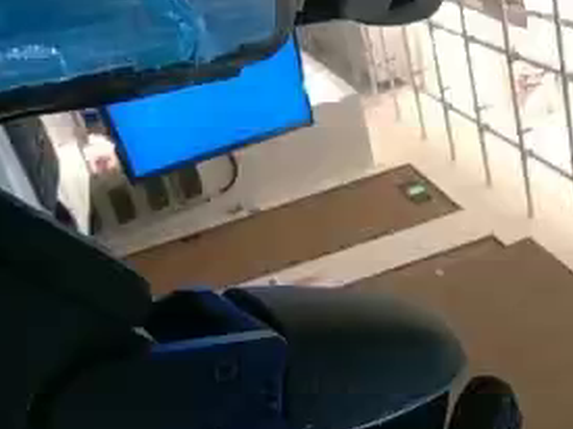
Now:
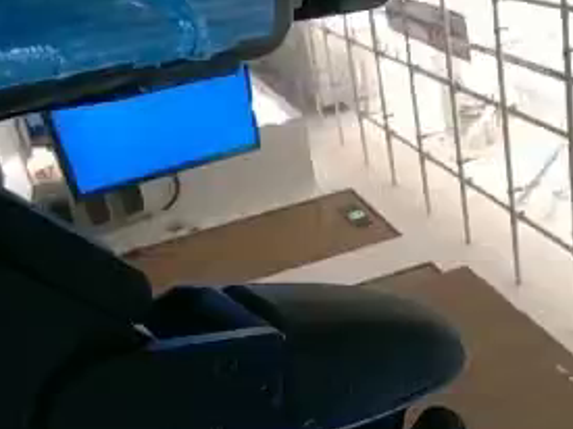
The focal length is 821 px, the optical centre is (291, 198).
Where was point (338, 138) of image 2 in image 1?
[394, 113]
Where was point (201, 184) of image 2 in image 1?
[257, 165]
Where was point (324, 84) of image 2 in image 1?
[377, 59]
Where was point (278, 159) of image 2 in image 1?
[334, 137]
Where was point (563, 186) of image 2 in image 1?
out of view
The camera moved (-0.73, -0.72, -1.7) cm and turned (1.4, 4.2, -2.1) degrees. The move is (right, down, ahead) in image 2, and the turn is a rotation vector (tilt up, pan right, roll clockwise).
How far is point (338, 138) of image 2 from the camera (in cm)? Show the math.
Match in image 1: (394, 113)
Lens distortion: small
Without the rotation = (394, 113) rotated by (-1.4, -4.2, 2.1) degrees = (336, 136)
Shift in x = 336 - 338 = -2 px, too small to triangulate
Depth by eye ~ 522.9 cm
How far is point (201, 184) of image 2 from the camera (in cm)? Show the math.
Match in image 1: (257, 165)
Lens distortion: small
Without the rotation = (257, 165) rotated by (-1.4, -4.2, 2.1) degrees = (197, 183)
Shift in x = 197 - 201 = -4 px, too small to triangulate
Depth by eye ~ 467.6 cm
